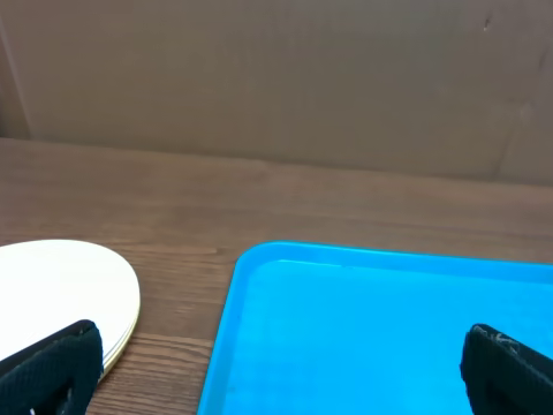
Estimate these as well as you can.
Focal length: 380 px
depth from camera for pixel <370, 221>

Roughly 47.1 centimetres

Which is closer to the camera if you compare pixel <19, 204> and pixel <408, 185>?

Pixel <19, 204>

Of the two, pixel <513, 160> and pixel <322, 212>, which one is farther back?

Pixel <513, 160>

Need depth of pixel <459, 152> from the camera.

Roughly 59.2 centimetres

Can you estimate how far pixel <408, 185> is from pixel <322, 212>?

Roughly 17.3 centimetres

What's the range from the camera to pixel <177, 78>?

Roughly 57.0 centimetres

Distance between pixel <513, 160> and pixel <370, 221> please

Roughly 30.6 centimetres

